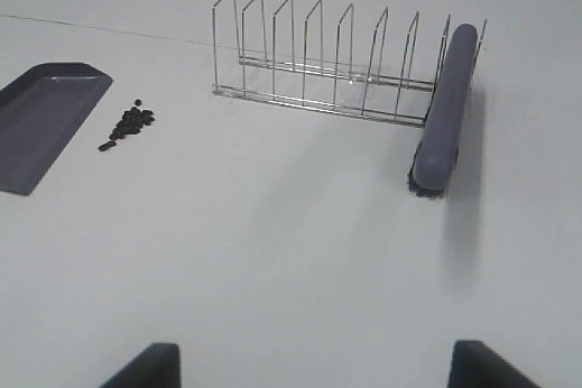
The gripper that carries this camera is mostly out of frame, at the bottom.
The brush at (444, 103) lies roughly 42.1 cm from the fingertips.
